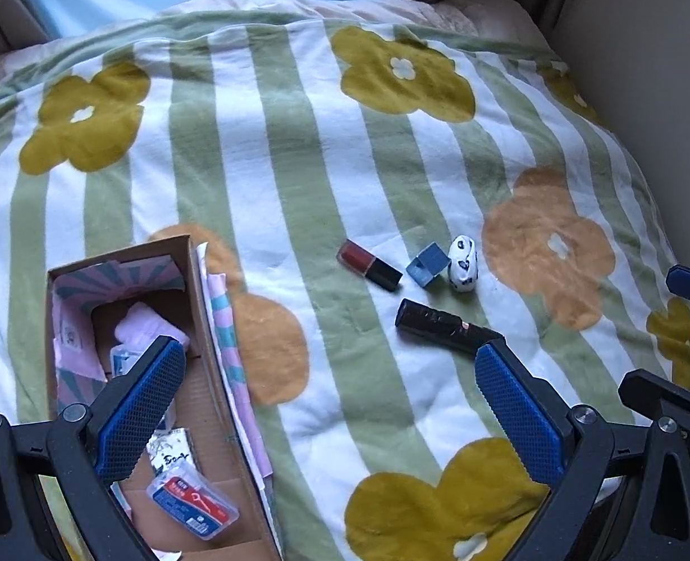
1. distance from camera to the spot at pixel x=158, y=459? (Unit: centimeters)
Roughly 27.4 cm
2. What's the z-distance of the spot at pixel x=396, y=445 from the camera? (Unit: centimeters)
Roughly 34.8 cm
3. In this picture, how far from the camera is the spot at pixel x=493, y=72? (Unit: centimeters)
Roughly 55.3 cm
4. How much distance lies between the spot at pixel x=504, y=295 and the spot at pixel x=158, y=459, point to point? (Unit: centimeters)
Roughly 46.3 cm
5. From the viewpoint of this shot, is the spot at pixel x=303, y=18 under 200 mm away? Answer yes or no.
No
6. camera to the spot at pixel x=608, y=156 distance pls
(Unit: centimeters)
Roughly 50.6 cm
